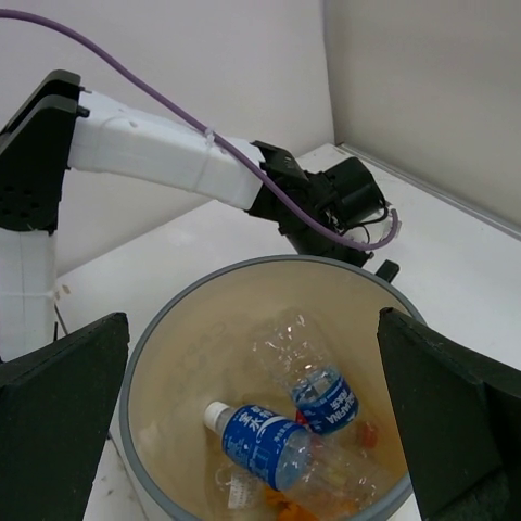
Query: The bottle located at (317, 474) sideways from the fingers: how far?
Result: right 1.9 inches
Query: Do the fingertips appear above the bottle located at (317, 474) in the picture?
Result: yes
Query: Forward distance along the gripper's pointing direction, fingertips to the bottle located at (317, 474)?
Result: 0.7 inches
